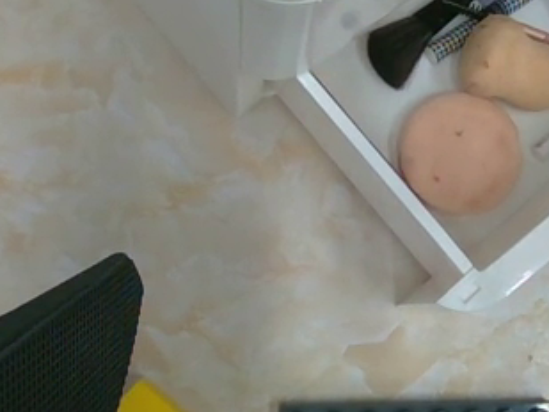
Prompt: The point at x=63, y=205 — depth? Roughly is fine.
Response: 36 cm.

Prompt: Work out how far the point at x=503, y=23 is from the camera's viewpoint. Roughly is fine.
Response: 34 cm.

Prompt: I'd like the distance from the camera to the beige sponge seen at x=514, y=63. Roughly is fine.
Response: 33 cm.

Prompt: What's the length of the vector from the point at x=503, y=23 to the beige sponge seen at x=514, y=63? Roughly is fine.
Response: 2 cm.

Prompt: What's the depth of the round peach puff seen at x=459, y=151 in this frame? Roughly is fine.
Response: 35 cm.

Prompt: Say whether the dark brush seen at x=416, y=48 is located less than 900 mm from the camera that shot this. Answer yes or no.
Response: Yes.

